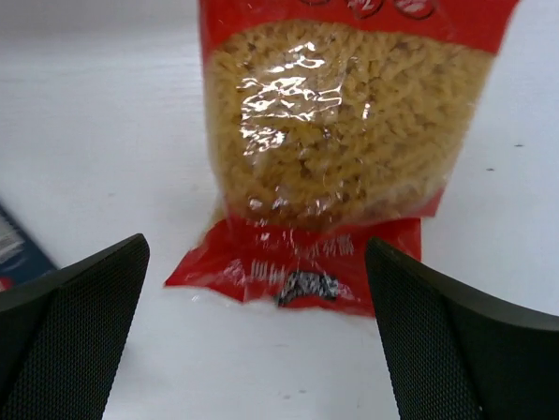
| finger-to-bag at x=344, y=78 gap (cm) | 9 |
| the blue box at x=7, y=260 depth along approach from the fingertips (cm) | 5 |
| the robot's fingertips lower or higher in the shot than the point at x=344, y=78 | lower |
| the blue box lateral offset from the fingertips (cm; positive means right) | -19 |
